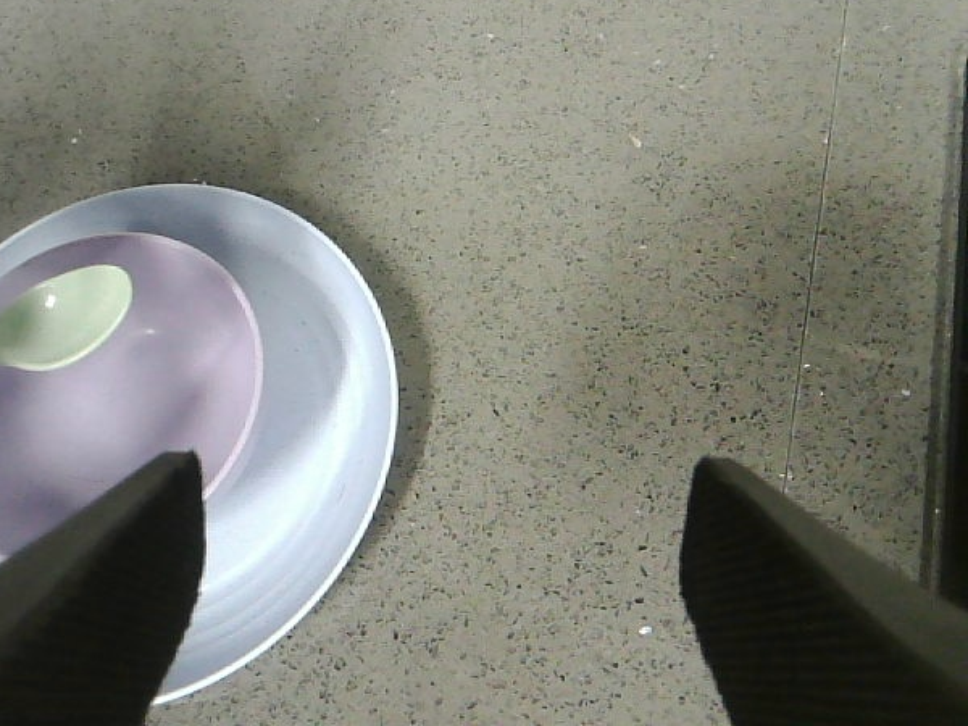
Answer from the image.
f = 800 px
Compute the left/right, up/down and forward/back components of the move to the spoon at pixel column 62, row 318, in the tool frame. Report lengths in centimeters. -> Left 13.6 centimeters / down 3.5 centimeters / forward 16.6 centimeters
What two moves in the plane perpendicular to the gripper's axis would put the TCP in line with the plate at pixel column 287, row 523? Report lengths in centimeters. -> Left 6.6 centimeters / down 13.0 centimeters
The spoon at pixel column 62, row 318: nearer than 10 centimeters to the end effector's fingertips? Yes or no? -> No
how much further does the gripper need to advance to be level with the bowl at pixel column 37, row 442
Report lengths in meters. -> 0.200 meters
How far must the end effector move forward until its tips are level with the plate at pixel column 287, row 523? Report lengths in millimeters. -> 175 millimeters
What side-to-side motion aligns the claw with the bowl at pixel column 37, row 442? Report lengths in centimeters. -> Left 17.4 centimeters
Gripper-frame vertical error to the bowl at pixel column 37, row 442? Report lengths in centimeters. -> Down 10.6 centimeters
